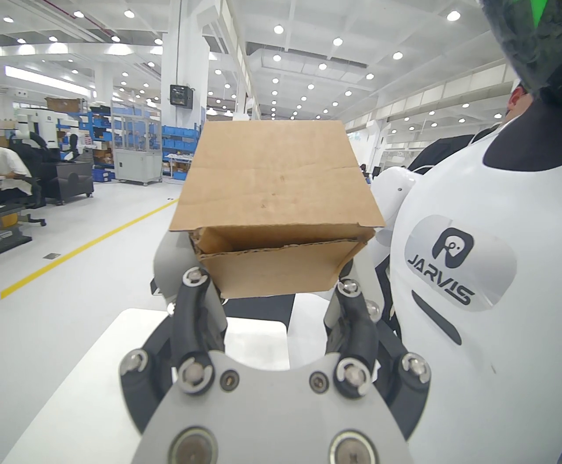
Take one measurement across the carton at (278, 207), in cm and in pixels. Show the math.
Actual span ≈ 8.7 cm
Edge pixels: (175, 211), (377, 205)
Span in pixels = √((377 − 175)² + (211 − 205)²) = 202 px
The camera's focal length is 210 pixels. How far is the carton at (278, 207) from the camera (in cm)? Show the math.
Distance from the camera = focal length × actual span ÷ span in pixels = 210 × 8.7 ÷ 202 = 9.0 cm
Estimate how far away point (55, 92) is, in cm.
586.2
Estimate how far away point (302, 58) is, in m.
6.207
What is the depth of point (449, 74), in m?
5.172
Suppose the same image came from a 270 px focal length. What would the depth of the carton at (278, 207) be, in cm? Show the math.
Distance from the camera = focal length × actual span ÷ span in pixels = 270 × 8.7 ÷ 202 = 11.6 cm
